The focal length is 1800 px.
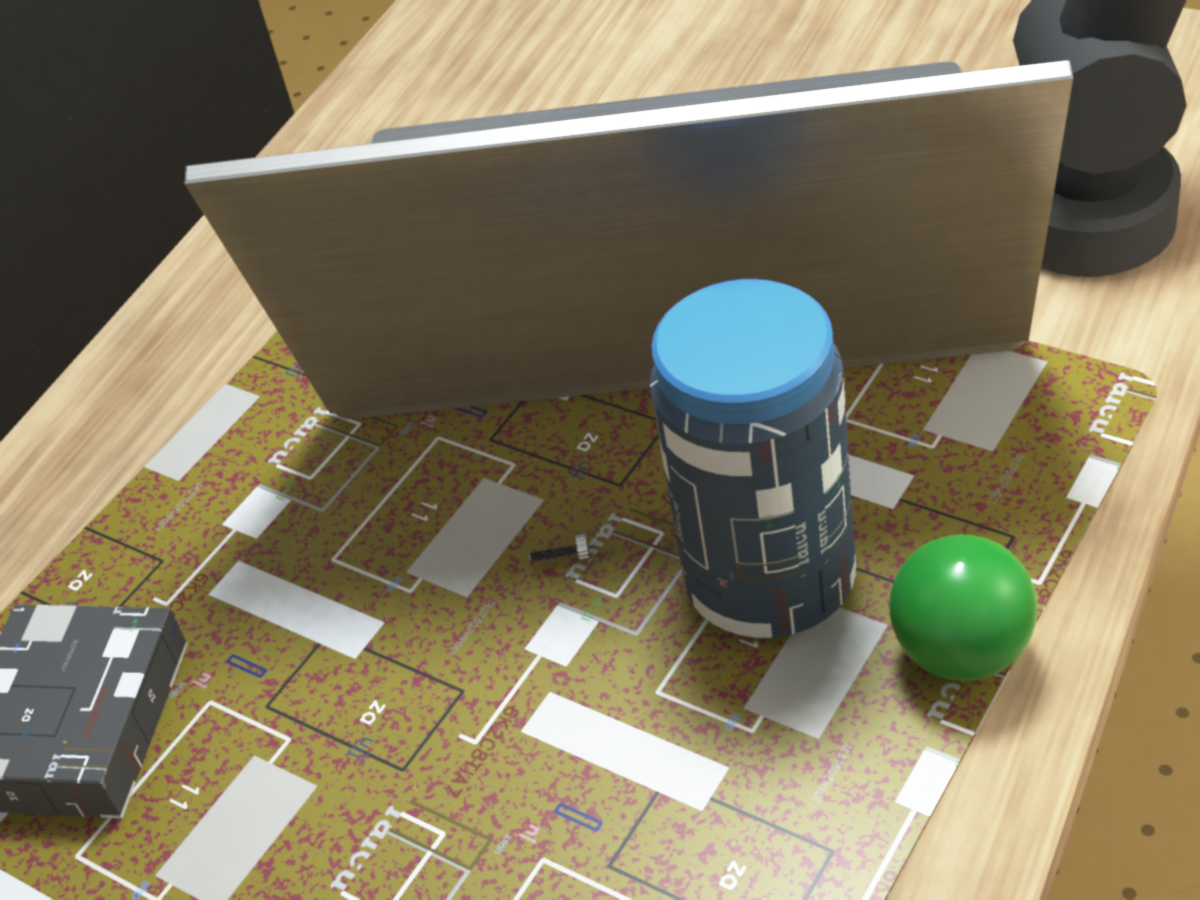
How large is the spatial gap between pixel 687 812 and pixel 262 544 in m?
0.248

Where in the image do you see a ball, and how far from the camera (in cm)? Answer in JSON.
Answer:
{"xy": [963, 607], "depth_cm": 67.6}

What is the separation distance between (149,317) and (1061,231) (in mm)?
468

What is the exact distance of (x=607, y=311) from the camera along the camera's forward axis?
78.7cm

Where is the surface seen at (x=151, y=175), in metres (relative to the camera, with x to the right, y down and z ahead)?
(-0.317, -0.194, 1.275)

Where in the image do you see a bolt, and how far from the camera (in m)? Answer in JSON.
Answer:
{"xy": [564, 551], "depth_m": 0.782}

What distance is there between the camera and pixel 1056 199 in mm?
859

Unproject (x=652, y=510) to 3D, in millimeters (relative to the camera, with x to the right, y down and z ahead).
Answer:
(23, 27, 802)

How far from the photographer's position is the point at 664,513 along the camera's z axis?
2.622 ft

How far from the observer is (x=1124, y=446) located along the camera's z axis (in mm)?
788

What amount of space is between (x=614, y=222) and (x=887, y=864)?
0.269m

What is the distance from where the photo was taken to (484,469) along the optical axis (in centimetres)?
83.5

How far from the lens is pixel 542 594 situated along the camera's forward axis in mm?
777

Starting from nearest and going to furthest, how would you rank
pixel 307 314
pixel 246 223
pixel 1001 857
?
1. pixel 1001 857
2. pixel 246 223
3. pixel 307 314

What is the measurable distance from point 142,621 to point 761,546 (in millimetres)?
267

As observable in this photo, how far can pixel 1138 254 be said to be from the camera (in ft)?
2.816

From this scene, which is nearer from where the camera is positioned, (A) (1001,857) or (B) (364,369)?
(A) (1001,857)

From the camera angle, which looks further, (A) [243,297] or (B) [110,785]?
(A) [243,297]

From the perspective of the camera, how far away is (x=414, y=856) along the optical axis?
0.694 meters
